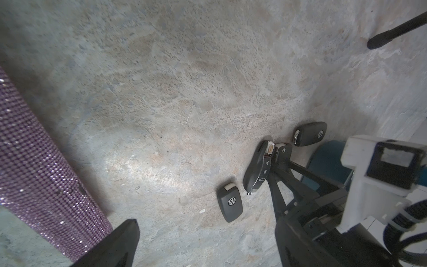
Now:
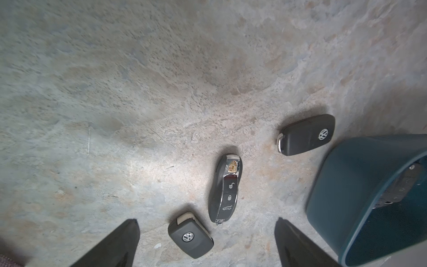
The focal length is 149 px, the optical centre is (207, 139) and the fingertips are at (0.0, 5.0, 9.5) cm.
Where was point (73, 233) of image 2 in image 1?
[151, 191]
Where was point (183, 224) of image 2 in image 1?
[231, 190]
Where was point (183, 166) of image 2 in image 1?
[237, 145]
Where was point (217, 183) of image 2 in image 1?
[258, 160]
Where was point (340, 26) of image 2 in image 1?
[336, 68]
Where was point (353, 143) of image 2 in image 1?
[332, 144]
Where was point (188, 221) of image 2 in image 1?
[235, 188]
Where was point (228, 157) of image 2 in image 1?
[268, 141]
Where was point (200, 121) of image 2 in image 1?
[255, 113]
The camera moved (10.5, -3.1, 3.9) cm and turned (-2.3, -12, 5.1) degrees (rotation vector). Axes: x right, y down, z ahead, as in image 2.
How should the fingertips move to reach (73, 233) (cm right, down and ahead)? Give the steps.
Same point in image 1: (151, 191)
Lens distortion: small
Without the rotation = (151, 191) rotated by (2.3, 12, -5.1) degrees = (189, 185)
Disparity in x = 189 - 73 = 116 px
Pixels from centre = 189 - 207 = -18 px
Depth = (focal length * move right - pixels from centre * move ahead) / disparity = (149 * 10.5 - (-18) * 3.9) / 116 = (1564.5 - (-70.2)) / 116 = 1634.7 / 116 = 14.1 cm
Right of the camera: about -12.7 cm
Down from the camera: about 8.2 cm
Offset = (right, down, depth) - fingertips = (-12.7, 8.2, 14.1) - (0.0, 5.0, 9.5) = (-12.7, 3.2, 4.6) cm
Between the fingers? no
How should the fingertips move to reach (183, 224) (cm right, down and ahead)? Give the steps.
Same point in image 1: (231, 190)
Lens distortion: small
Without the rotation = (231, 190) rotated by (2.3, 12, -5.1) degrees = (269, 182)
Disparity in x = 269 - 183 = 86 px
Pixels from centre = 269 - 207 = 62 px
Depth = (focal length * move right - pixels from centre * move ahead) / disparity = (149 * 10.5 - 62 * 3.9) / 86 = (1564.5 - 241.8) / 86 = 1322.7 / 86 = 15.4 cm
Right of the camera: about -2.5 cm
Down from the camera: about 8.2 cm
Offset = (right, down, depth) - fingertips = (-2.5, 8.2, 15.4) - (0.0, 5.0, 9.5) = (-2.5, 3.2, 5.9) cm
Between the fingers? no
